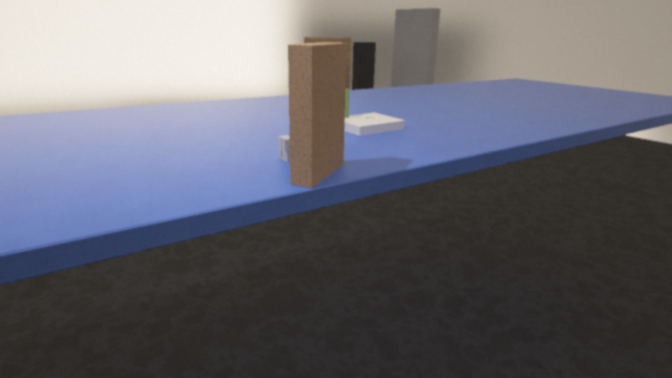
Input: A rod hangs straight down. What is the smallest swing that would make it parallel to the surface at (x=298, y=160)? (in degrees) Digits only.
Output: 0
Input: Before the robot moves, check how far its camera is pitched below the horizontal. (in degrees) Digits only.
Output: 20
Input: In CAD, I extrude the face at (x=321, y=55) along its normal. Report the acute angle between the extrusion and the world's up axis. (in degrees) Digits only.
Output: 90
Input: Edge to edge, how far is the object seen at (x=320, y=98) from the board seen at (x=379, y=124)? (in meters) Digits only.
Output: 0.186
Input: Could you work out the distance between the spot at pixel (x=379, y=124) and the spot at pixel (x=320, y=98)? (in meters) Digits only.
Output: 0.325
